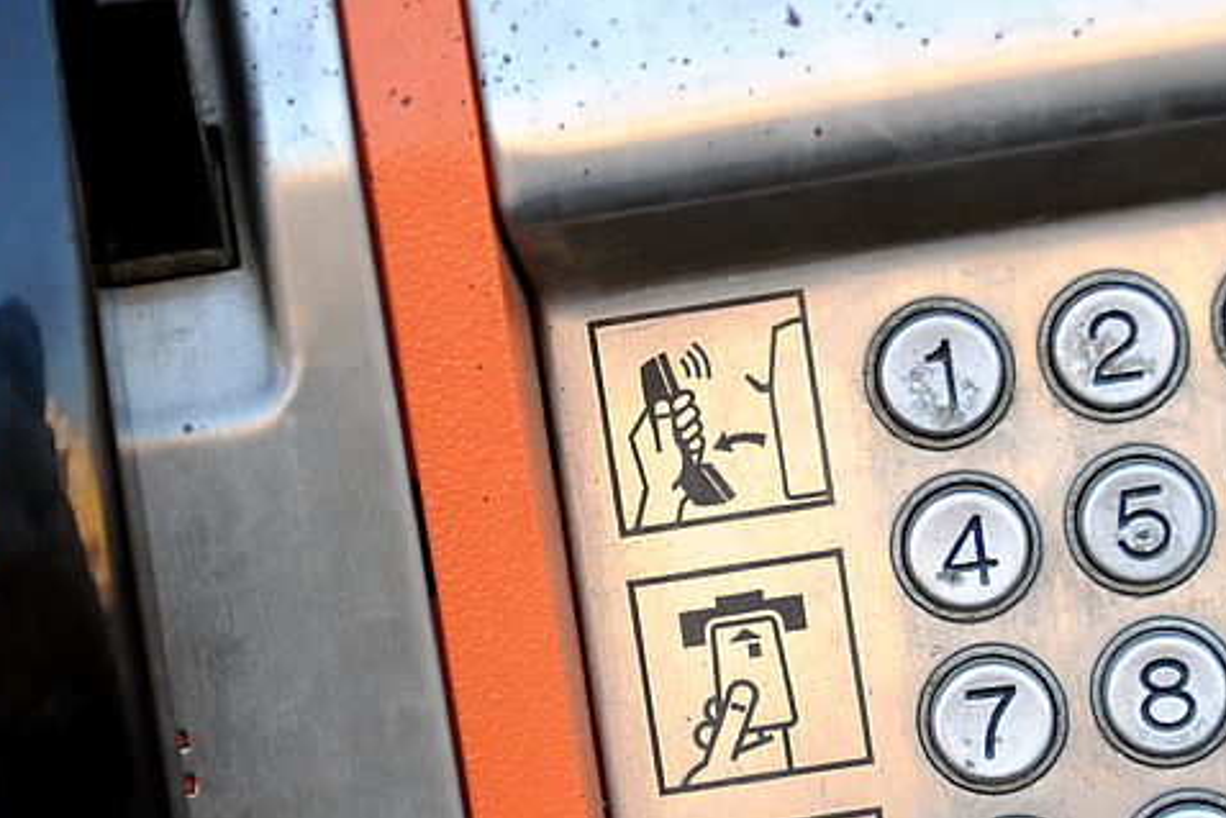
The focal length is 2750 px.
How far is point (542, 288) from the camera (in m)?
0.29
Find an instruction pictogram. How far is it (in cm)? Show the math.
Pixel: (750, 673)
Edge pixels: (647, 693), (855, 650)
Apparent span = sqrt((855 - 647)**2 + (693 - 650)**2) = 212 px
Physical span ~ 2.3 cm
Depth = focal length * physical span / apparent span = 2750 * 2.3 / 212 = 29.8 cm
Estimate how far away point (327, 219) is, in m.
0.28
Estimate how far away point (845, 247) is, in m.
0.29
